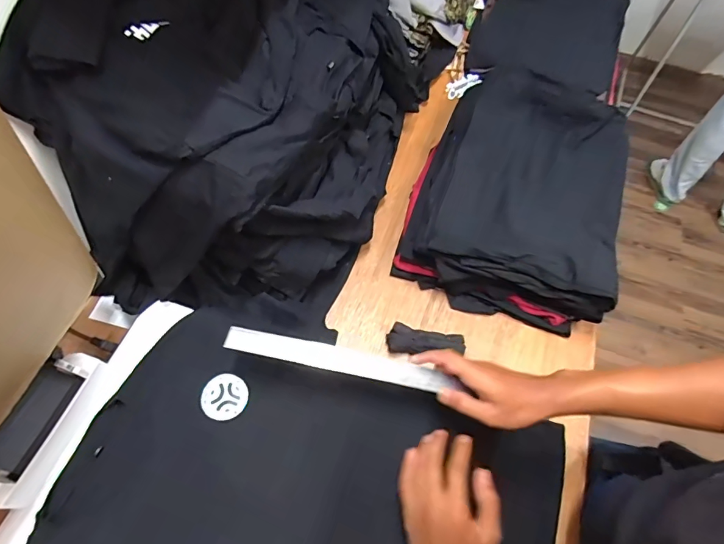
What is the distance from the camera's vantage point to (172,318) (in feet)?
2.045

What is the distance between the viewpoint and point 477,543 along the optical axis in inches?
17.58

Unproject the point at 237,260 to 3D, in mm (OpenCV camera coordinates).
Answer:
(-189, -17, 634)

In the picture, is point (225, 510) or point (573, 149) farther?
point (573, 149)

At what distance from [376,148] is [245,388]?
1.669ft

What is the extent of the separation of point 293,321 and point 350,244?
0.164 m

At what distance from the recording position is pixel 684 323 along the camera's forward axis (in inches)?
65.48

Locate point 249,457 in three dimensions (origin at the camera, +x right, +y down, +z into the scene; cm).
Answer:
(-17.3, 28.6, 64.7)

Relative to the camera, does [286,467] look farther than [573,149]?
No

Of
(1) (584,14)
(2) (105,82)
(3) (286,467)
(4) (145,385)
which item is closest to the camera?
(2) (105,82)

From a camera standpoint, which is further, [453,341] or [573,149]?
[573,149]

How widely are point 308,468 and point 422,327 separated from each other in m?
0.299

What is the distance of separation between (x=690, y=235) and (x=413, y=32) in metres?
1.700

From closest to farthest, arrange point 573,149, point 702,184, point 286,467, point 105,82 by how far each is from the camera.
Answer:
point 105,82 < point 286,467 < point 573,149 < point 702,184

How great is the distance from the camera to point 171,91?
0.528 meters

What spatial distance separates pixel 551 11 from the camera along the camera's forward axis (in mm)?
1088

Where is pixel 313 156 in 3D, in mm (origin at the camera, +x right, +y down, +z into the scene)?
(-70, -168, 609)

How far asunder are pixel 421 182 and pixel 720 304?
1.645m

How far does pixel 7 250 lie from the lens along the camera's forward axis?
1.305 ft

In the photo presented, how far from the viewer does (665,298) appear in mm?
1706

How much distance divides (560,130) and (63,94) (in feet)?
2.764

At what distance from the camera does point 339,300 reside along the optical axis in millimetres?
747

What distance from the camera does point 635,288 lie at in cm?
169.7
